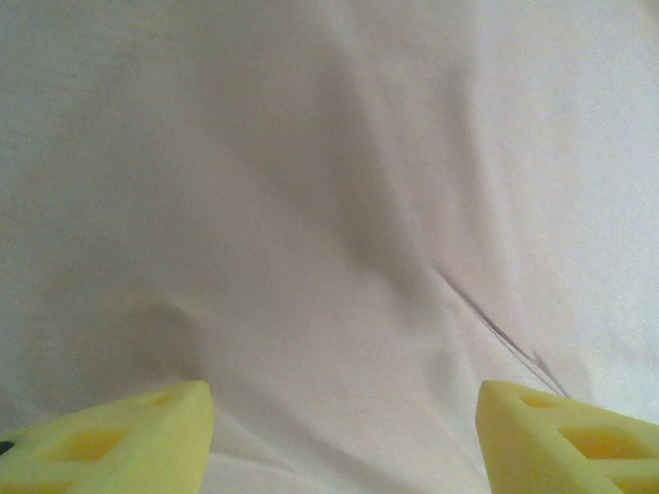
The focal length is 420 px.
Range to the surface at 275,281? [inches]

around 4.3 in

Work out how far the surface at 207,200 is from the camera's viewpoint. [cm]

around 9.7 cm

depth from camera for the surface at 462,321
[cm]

around 14.4 cm

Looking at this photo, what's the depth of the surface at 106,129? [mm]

around 85 mm

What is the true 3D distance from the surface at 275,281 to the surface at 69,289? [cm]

around 4.7 cm

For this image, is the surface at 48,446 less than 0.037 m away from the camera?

no

